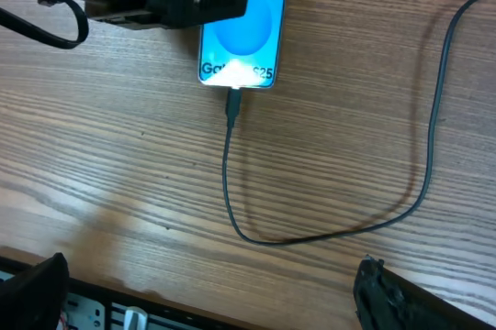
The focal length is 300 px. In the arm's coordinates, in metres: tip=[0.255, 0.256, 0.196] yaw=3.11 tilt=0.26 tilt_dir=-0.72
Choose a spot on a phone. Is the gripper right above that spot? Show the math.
Phone: at (240, 40)
Where the gripper would land: (256, 146)
Error right in the picture ≈ -0.017 m
Error up in the picture ≈ 0.097 m
Picture right, in the arm's axes = (cos(yaw), sin(yaw)) = (cos(3.11), sin(3.11)) = (-1.000, 0.032)
Picture up, in the arm's axes = (-sin(yaw), cos(yaw)) = (-0.032, -1.000)
Move = error right · picture right + error up · picture up = -0.017 · (-1.000, 0.032) + 0.097 · (-0.032, -1.000) = (0.014, -0.098) m
Goal = tip + move = (0.255, 0.256) + (0.014, -0.098) = (0.269, 0.158) m
Length of the move = √(0.014² + (-0.098)²) = 0.099 m
Lined up (within 0.02 m)? 0.099 ≥ 0.02, so no
